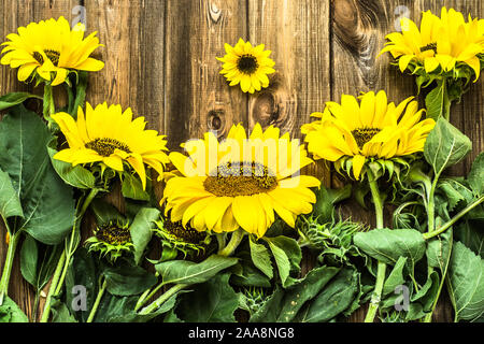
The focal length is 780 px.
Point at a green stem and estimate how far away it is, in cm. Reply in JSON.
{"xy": [380, 264], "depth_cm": 74.8}
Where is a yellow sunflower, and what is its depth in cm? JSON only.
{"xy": [240, 182], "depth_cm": 71.7}
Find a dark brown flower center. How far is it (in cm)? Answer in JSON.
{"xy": [240, 180], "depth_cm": 71.8}
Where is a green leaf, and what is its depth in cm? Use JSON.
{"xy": [194, 269], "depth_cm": 73.5}
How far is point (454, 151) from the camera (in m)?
0.743
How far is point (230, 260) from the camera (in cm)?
73.8
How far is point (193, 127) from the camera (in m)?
0.789
